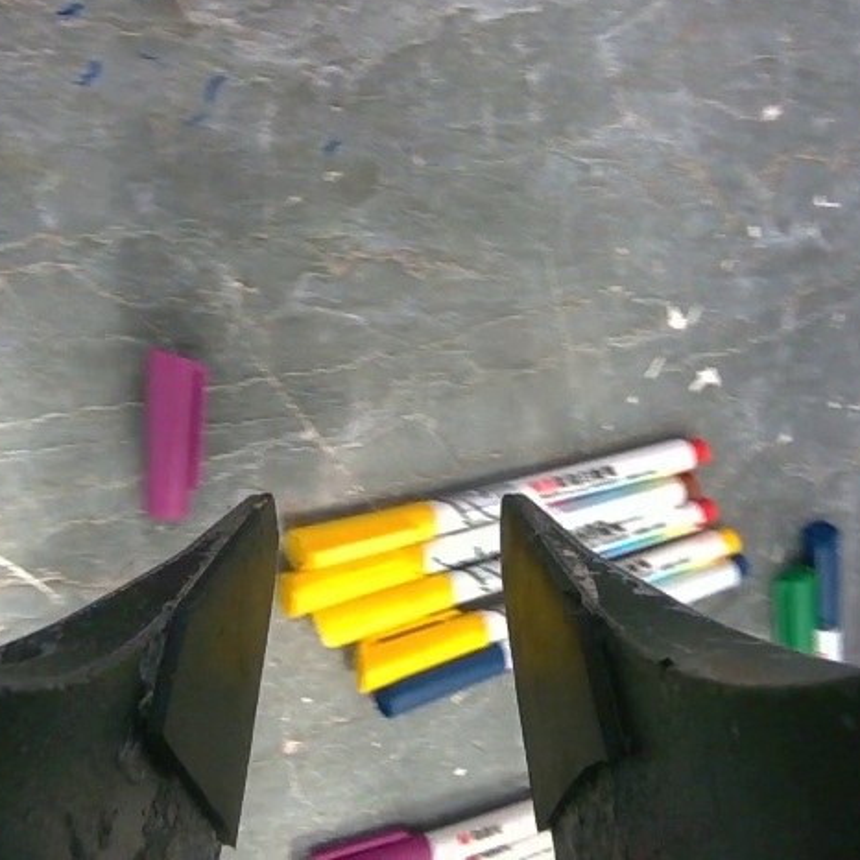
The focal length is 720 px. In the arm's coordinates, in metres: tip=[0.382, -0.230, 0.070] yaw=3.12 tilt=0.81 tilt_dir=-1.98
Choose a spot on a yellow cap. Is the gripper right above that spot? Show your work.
Yellow cap: pixel (325, 545)
Spot straight below the gripper: (314, 461)
Error right in the image ~ -0.001 m
Error up in the image ~ -0.021 m
Image right, in the arm's axes = (cos(yaw), sin(yaw)) = (cos(3.12), sin(3.12)) = (-1.000, 0.022)
Image up, in the arm's axes = (-sin(yaw), cos(yaw)) = (-0.022, -1.000)
Move = error right * image right + error up * image up = -0.001 * (-1.000, 0.022) + (-0.021) * (-0.022, -1.000) = (0.001, 0.021) m
New position = tip + move = (0.382, -0.230) + (0.001, 0.021) = (0.383, -0.209) m
Distance to move = sqrt(0.001**2 + 0.021**2) = 0.021 m
Lined up (within 0.02 m)? 0.021 >= 0.02, so no
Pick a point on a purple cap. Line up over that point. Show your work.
Purple cap: pixel (178, 381)
Spot straight below the gripper: (314, 461)
Error right in the image ~ -0.036 m
Error up in the image ~ 0.024 m
Image right, in the arm's axes = (cos(yaw), sin(yaw)) = (cos(3.12), sin(3.12)) = (-1.000, 0.022)
Image up, in the arm's axes = (-sin(yaw), cos(yaw)) = (-0.022, -1.000)
Move = error right * image right + error up * image up = -0.036 * (-1.000, 0.022) + 0.024 * (-0.022, -1.000) = (0.035, -0.025) m
New position = tip + move = (0.382, -0.230) + (0.035, -0.025) = (0.417, -0.255) m
Distance to move = sqrt(0.035**2 + (-0.025)**2) = 0.043 m
Lined up before the move (within 0.02 m)? 0.043 >= 0.02, so no
